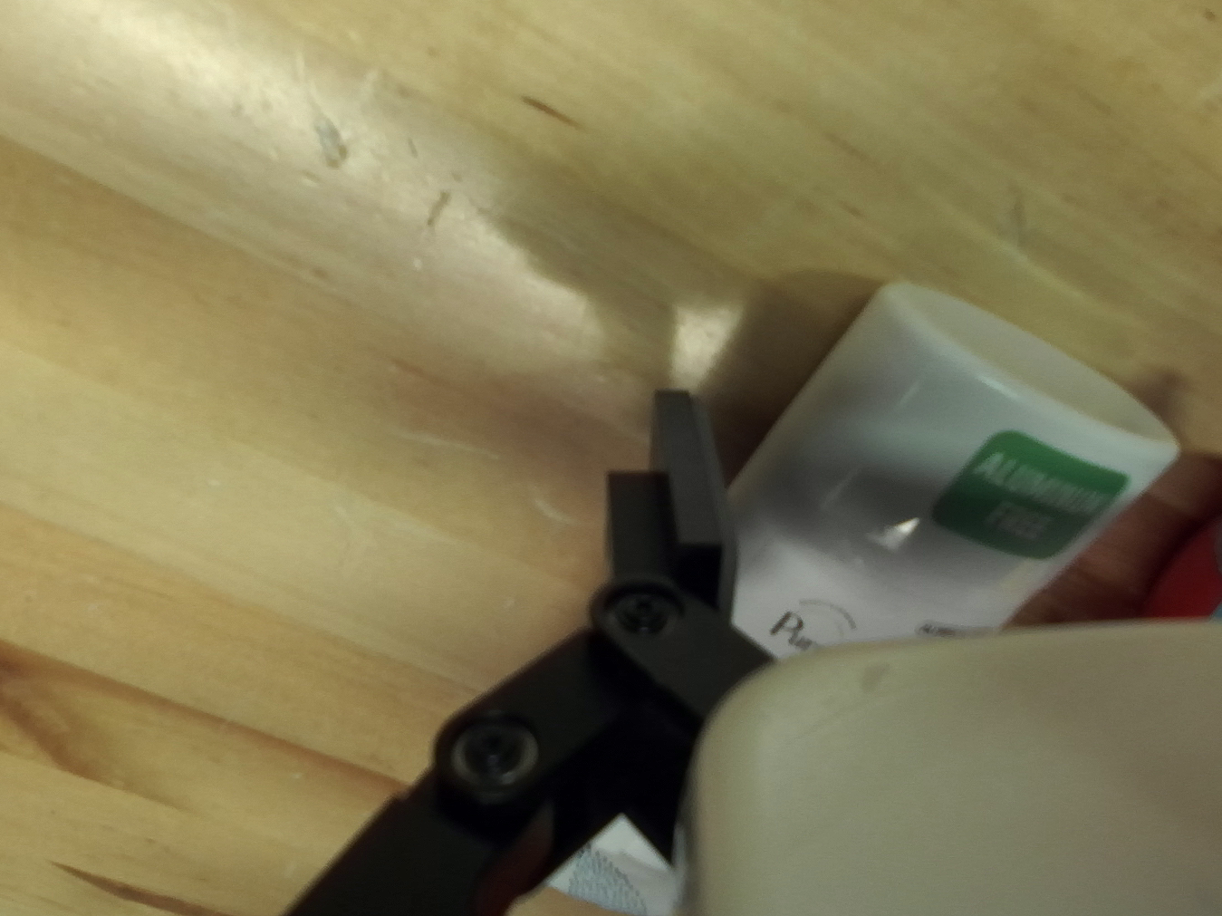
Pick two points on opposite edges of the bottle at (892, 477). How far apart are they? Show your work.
Actual size ≈ 4.9 cm
Edges: (794, 401), (1035, 589)
Size in the image = √((1035 − 794)² + (589 − 401)²) = 306 px
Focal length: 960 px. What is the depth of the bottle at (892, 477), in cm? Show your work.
Depth = focal length × actual size ÷ size in the image = 960 × 4.9 ÷ 306 = 15.4 cm
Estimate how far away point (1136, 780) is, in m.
0.067
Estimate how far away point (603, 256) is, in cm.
15.0
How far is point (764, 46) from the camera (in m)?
0.134
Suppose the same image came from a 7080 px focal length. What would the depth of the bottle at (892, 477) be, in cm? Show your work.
Depth = focal length × actual size ÷ size in the image = 7080 × 4.9 ÷ 306 = 113.4 cm
